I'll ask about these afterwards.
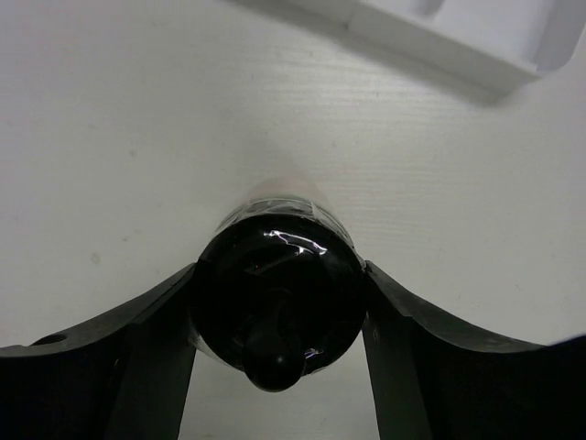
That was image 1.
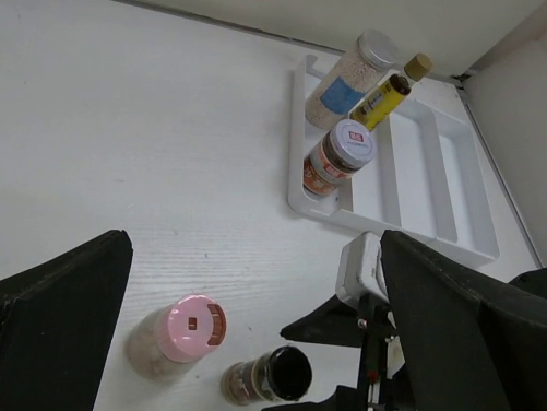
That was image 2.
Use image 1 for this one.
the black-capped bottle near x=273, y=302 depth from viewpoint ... 4.4 inches
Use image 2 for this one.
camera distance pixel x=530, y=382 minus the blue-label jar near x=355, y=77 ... -18.8 inches
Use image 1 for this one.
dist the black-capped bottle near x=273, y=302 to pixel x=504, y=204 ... 8.7 inches
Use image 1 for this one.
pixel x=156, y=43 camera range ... 9.5 inches
